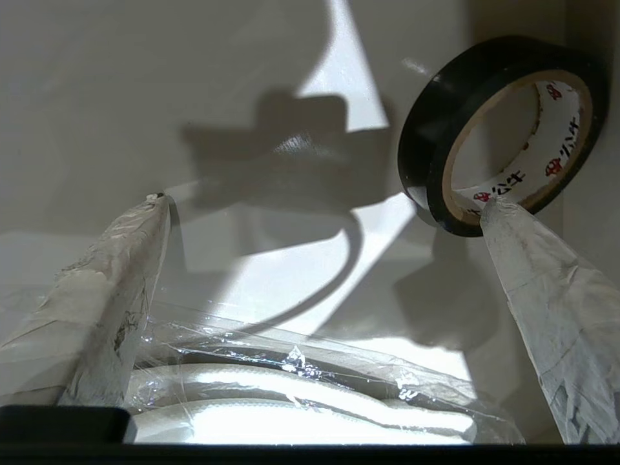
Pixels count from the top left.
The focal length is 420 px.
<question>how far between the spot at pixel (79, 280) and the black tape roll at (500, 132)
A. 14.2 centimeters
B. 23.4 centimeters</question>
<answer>A.</answer>
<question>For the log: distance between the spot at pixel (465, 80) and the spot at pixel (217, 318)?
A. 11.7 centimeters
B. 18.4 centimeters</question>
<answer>A.</answer>
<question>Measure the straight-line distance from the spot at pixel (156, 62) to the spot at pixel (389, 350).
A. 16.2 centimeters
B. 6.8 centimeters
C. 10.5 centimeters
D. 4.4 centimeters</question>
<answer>A.</answer>
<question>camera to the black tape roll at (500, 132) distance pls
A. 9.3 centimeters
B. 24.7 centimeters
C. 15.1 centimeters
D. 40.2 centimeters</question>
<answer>C.</answer>
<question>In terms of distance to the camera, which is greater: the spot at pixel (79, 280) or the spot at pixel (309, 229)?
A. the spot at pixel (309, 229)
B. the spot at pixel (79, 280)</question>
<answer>A.</answer>
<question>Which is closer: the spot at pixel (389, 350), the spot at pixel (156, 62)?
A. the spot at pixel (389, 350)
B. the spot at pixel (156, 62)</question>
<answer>B.</answer>
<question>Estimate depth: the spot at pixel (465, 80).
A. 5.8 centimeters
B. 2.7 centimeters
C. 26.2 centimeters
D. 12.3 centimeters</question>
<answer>D.</answer>
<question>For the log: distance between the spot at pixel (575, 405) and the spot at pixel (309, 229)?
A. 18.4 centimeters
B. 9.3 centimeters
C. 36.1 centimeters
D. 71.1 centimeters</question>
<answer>B.</answer>
